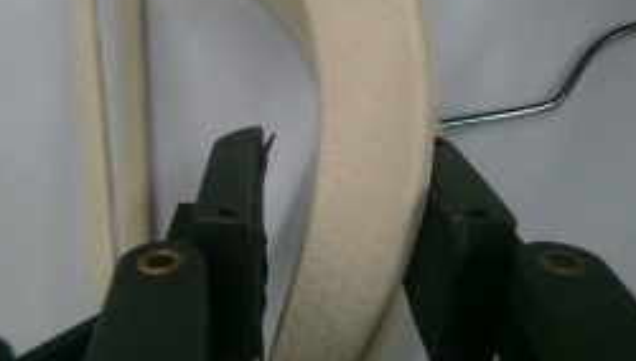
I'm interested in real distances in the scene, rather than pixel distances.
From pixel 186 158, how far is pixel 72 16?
0.055 m

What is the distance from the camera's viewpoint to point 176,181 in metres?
0.130

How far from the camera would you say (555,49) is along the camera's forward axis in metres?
0.136

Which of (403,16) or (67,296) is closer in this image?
(403,16)

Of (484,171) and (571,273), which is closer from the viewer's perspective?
(571,273)

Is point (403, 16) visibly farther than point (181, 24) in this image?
No

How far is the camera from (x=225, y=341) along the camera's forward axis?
7.7 cm

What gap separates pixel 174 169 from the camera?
0.131 m

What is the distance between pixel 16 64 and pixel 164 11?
4.3cm

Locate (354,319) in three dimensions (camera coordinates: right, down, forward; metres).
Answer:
(0.006, 0.022, 0.092)

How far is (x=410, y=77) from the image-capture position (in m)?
0.087

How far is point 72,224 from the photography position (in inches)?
5.06

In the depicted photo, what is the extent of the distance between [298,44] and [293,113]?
19mm

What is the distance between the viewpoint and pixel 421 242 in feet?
0.275

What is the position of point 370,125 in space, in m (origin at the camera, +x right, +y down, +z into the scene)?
(0.008, -0.009, 0.088)

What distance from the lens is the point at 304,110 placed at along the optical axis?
13.4 cm

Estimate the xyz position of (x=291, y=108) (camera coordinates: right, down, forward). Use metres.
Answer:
(-0.007, -0.018, 0.134)

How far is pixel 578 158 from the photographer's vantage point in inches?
5.07

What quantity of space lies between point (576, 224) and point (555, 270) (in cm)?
6.0

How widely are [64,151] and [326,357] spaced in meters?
0.085

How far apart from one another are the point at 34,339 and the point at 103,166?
42mm
